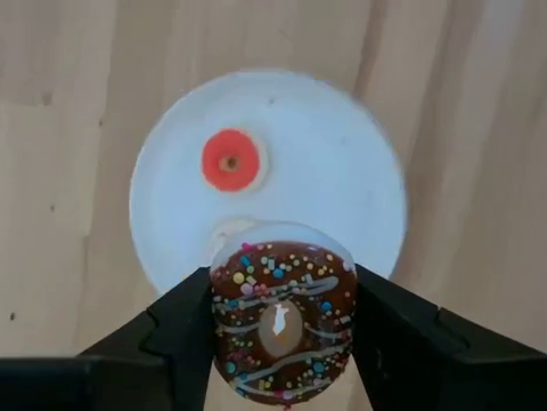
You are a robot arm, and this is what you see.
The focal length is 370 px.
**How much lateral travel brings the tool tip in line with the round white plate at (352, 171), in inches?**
2.7 inches to the right or so.

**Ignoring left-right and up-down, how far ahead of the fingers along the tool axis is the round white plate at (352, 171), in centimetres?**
Something like 16.0 centimetres.

